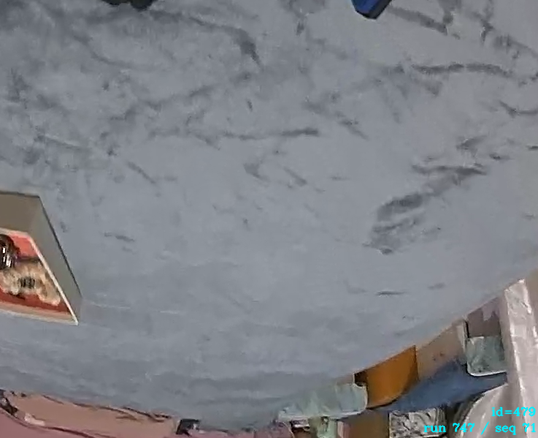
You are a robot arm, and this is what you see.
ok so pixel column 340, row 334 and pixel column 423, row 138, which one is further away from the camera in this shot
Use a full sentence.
Seen from the camera, of pixel column 340, row 334 and pixel column 423, row 138 the further one is pixel column 340, row 334.
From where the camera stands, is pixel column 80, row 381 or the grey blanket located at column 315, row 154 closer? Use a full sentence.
Between pixel column 80, row 381 and the grey blanket located at column 315, row 154, the one that comes first in depth is the grey blanket located at column 315, row 154.
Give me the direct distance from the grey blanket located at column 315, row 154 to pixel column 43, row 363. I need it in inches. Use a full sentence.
The segment joining the grey blanket located at column 315, row 154 and pixel column 43, row 363 has a length of 33.9 in.
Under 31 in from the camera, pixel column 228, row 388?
nope
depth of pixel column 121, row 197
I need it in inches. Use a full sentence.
Seen from the camera, pixel column 121, row 197 lies at a depth of 12.6 in.
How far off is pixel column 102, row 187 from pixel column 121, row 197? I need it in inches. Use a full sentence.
Pixel column 121, row 197 and pixel column 102, row 187 sit about 0.7 in from each other.
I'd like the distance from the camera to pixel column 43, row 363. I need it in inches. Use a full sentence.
The picture puts pixel column 43, row 363 at a depth of 34.4 in.
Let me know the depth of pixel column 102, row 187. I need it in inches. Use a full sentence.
The depth of pixel column 102, row 187 is 12.1 in.
